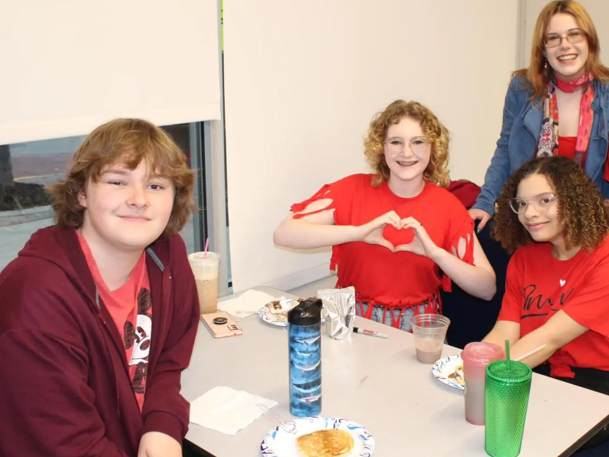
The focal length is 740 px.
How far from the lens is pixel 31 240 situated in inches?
60.6

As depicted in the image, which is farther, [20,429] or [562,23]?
[562,23]

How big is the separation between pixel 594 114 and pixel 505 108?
14.4 inches

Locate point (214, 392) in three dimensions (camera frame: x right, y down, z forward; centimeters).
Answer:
(-21, 38, 172)

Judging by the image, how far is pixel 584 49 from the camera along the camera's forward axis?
237 cm

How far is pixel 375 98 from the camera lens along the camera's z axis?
3203 millimetres

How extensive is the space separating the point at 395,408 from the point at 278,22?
1656mm

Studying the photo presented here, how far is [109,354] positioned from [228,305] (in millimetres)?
818

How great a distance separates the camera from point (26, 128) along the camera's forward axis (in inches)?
84.3

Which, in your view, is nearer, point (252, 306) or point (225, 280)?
point (252, 306)

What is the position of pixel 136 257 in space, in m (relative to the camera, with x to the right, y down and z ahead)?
(-0.36, 0.06, 1.62)

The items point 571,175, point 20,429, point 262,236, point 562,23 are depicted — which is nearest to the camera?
point 20,429

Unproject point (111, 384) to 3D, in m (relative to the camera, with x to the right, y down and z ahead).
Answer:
(-0.38, 0.31, 1.51)

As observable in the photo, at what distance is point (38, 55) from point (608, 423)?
5.82 feet

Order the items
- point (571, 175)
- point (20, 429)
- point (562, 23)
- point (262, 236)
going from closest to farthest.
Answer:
point (20, 429) < point (571, 175) < point (562, 23) < point (262, 236)

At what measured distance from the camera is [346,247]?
2.41 metres

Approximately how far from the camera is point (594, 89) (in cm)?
242

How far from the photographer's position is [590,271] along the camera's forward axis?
195 cm

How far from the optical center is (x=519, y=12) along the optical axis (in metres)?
4.04

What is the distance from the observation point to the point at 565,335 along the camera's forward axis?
1881 mm

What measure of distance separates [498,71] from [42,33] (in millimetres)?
2566

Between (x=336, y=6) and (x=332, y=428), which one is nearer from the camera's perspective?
(x=332, y=428)

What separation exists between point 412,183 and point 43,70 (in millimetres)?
1132
